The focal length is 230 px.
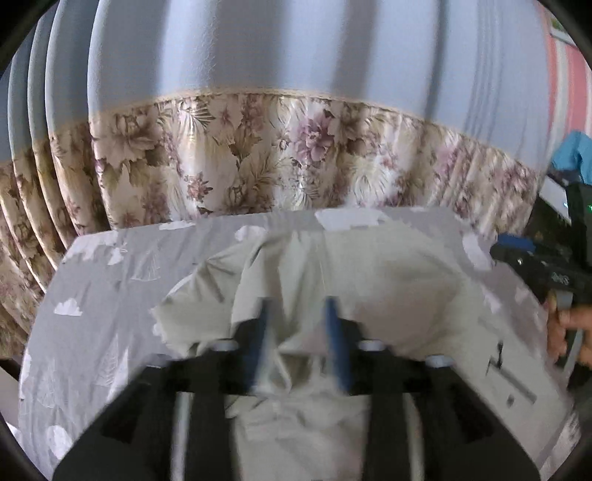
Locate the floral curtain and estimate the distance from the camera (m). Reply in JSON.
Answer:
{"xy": [259, 163], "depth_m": 0.525}

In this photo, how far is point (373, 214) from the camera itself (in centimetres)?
49.8

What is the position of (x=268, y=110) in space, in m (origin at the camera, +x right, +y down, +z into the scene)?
(-0.061, -0.295, 0.445)

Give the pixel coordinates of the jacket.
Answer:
[370,281]

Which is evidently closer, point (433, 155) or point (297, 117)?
point (297, 117)

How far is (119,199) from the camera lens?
15.05 inches

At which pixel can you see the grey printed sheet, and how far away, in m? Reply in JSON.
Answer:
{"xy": [111, 281], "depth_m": 0.277}

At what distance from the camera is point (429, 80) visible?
385 mm

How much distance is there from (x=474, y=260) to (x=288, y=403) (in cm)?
47.4

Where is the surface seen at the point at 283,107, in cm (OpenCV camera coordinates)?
(-2.7, -29.8, 44.1)

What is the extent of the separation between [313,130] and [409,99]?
10.80 inches

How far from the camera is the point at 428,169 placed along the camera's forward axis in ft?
2.04

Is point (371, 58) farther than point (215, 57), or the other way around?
point (371, 58)

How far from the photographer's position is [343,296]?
0.861 feet

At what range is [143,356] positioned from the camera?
0.659 feet

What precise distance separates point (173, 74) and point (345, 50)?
34.6 centimetres

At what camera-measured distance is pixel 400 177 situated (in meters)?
0.57

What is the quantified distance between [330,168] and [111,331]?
556mm

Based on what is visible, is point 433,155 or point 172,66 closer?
point 172,66

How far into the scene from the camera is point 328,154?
49.6 cm
